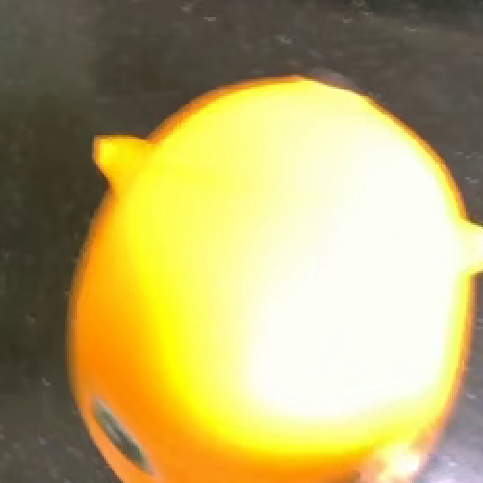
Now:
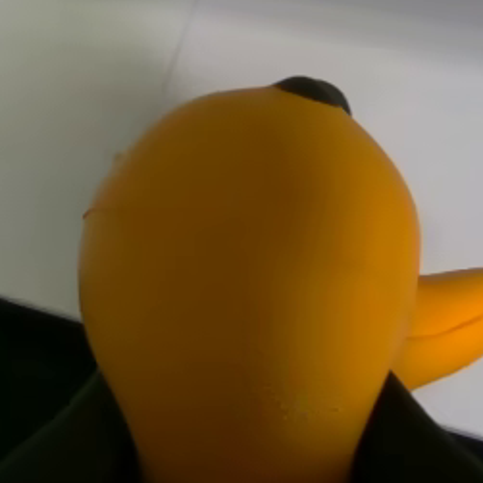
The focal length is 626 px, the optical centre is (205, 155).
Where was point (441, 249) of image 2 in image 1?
out of view
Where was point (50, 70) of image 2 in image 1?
out of view
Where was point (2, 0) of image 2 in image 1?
out of view
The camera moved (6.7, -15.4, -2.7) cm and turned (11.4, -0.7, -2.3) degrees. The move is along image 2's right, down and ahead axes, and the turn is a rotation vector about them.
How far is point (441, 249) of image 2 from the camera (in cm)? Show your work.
Match in image 1: out of view, so can't triangulate
Depth by eye ≈ 21.1 cm
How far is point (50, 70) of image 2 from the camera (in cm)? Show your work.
Match in image 1: out of view, so can't triangulate
Depth by eye ≈ 26.3 cm
